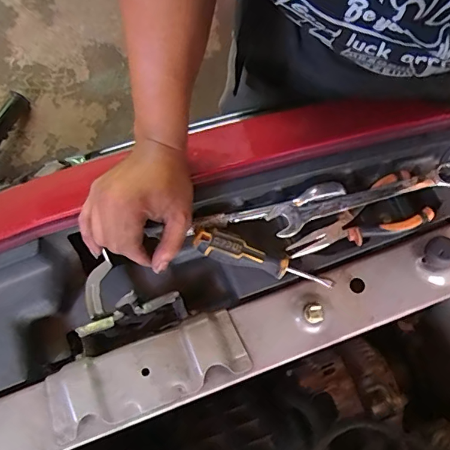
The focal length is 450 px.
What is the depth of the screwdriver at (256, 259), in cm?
45.4
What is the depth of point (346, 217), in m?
0.46
